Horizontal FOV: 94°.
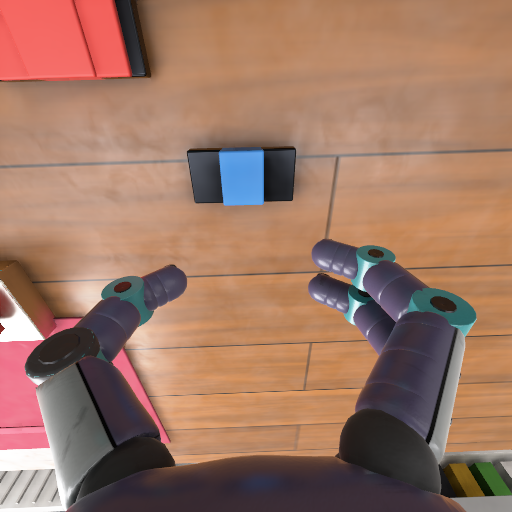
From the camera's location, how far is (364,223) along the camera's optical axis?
273 mm

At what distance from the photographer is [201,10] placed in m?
0.177

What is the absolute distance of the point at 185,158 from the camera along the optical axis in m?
0.231

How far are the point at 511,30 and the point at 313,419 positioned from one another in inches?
24.94

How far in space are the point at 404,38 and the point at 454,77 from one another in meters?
0.057

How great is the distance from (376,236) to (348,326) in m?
0.154

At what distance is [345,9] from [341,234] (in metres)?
0.191

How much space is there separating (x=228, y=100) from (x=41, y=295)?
33.9 cm

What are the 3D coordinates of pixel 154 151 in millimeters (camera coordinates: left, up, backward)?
(96, 99, -227)

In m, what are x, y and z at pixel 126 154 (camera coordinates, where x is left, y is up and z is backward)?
(0.123, 0.097, -0.228)

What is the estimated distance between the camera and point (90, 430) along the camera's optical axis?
5.0cm

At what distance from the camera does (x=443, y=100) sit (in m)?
0.211

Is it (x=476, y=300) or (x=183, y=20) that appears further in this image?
(x=476, y=300)

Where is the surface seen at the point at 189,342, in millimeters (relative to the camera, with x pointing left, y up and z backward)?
(104, -136, -375)

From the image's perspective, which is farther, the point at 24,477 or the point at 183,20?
the point at 24,477

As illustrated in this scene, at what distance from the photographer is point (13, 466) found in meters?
0.616

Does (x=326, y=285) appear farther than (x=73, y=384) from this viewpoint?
Yes

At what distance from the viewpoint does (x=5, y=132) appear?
21.6 centimetres

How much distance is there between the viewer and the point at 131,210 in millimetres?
258

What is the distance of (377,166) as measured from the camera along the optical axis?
0.240m

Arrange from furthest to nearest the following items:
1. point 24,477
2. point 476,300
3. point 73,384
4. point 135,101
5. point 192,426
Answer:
point 24,477 > point 192,426 > point 476,300 > point 135,101 > point 73,384

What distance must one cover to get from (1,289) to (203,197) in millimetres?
259

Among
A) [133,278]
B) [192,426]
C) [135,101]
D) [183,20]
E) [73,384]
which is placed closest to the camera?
[73,384]
